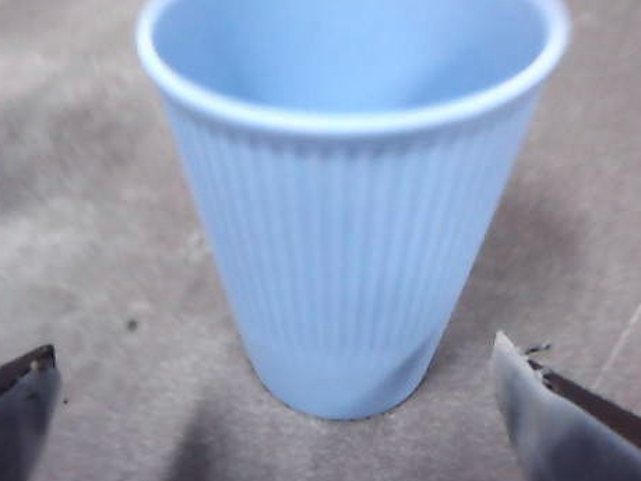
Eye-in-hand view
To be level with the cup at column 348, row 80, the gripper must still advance 62 millimetres.
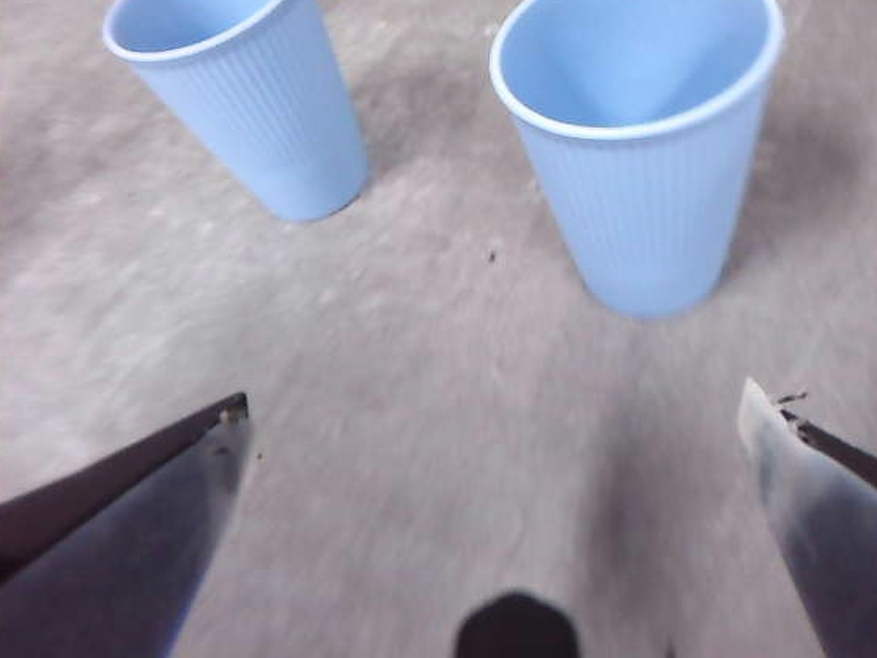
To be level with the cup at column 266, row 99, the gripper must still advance 173 millimetres.
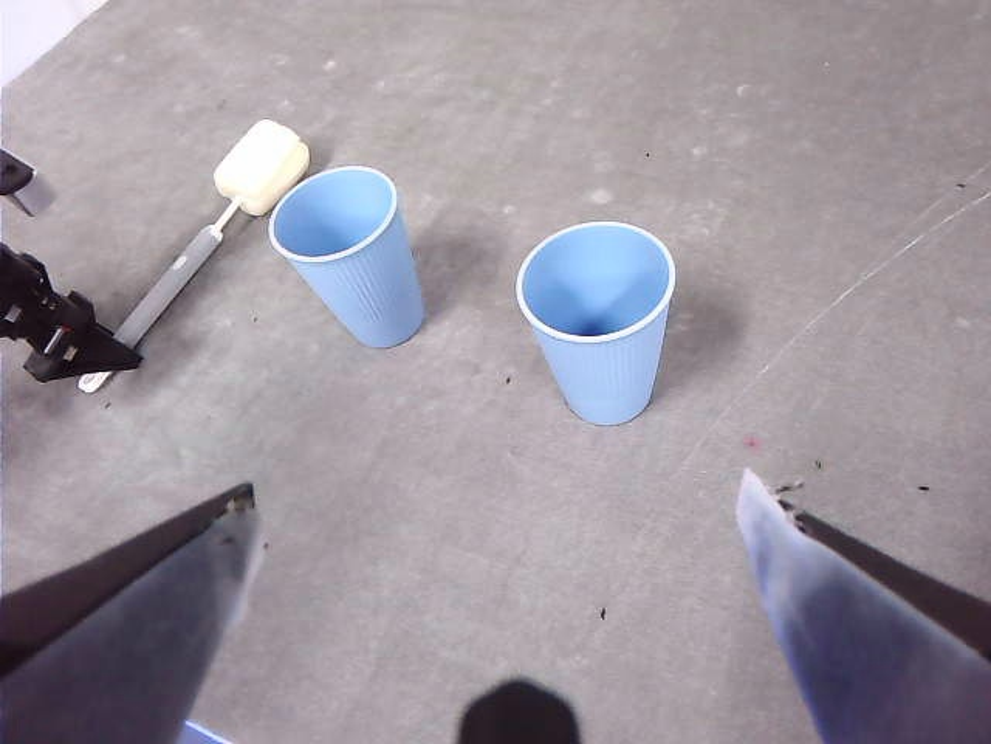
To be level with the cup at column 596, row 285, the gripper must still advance 291 millimetres.
